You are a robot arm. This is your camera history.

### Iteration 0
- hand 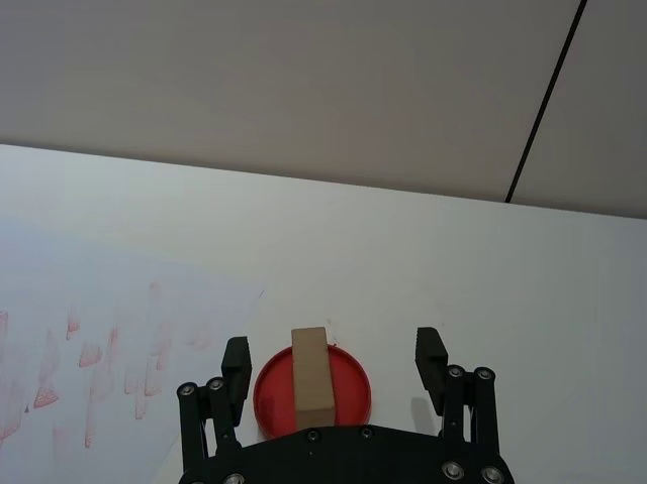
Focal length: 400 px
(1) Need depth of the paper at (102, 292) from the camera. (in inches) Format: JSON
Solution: {"answer_in": 11.1}

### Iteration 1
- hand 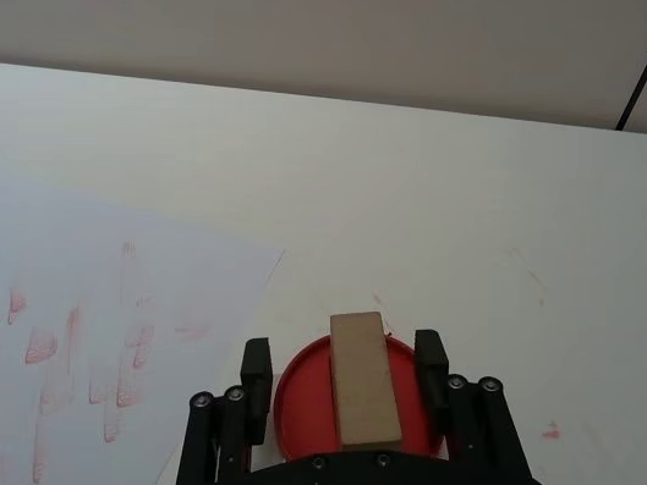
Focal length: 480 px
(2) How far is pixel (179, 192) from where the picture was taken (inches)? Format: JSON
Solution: {"answer_in": 10.9}
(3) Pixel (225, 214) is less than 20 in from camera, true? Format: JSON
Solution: {"answer": true}
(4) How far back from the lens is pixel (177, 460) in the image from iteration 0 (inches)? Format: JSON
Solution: {"answer_in": 7.9}
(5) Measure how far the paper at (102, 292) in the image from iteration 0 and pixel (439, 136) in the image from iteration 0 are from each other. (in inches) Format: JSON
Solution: {"answer_in": 11.6}
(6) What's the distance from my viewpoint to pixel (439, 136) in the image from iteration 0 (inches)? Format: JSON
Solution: {"answer_in": 13.5}
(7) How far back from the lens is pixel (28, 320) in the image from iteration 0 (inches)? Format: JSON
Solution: {"answer_in": 10.4}
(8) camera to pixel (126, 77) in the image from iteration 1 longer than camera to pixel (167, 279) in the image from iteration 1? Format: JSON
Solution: {"answer": true}
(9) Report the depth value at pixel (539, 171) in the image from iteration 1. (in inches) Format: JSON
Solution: {"answer_in": 11.1}
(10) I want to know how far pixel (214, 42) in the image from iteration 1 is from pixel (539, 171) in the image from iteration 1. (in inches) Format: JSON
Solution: {"answer_in": 9.2}
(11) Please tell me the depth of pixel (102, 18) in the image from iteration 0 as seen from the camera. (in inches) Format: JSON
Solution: {"answer_in": 13.4}
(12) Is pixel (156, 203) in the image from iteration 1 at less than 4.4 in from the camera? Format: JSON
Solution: {"answer": false}
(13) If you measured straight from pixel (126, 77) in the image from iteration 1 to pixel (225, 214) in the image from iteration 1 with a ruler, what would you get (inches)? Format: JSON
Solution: {"answer_in": 6.8}
